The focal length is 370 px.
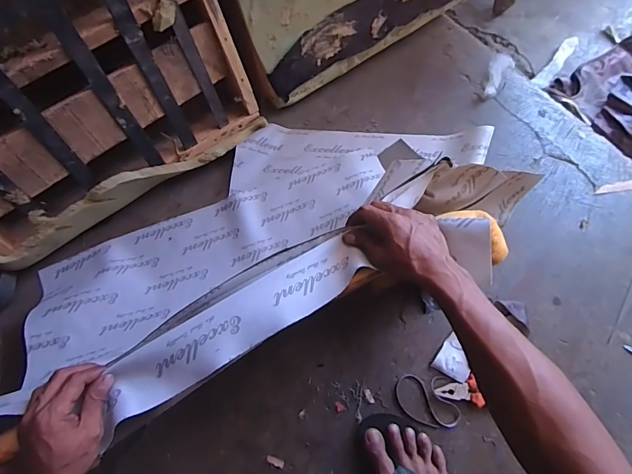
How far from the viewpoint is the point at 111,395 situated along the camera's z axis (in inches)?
16.27

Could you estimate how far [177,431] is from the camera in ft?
1.923

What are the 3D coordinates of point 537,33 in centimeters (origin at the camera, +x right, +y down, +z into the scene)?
(61.6, -57.2, 109.8)

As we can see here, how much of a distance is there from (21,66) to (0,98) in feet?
0.176

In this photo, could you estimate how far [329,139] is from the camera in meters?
0.792

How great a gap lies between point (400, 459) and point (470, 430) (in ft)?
0.426

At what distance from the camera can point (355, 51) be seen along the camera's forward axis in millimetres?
795

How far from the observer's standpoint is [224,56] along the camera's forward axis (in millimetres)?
671

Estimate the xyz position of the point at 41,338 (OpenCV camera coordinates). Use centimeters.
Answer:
(-43.7, 16.2, 56.7)

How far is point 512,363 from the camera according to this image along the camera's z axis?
380 mm

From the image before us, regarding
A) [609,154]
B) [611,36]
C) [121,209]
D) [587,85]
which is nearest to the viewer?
[121,209]

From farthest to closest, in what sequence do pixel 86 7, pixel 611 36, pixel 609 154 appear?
pixel 611 36 → pixel 609 154 → pixel 86 7

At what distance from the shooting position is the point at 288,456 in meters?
0.592

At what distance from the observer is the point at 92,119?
1.945 ft

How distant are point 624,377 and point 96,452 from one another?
795 millimetres

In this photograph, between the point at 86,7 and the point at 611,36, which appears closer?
the point at 86,7

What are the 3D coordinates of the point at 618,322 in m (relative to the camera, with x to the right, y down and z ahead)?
(0.523, 0.149, 0.689)

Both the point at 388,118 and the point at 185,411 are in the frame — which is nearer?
the point at 185,411

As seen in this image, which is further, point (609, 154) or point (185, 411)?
point (609, 154)

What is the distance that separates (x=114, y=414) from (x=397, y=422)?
41.6 cm

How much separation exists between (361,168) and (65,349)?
0.614 metres

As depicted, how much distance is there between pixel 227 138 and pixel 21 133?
13.44 inches

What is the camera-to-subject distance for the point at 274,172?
760mm
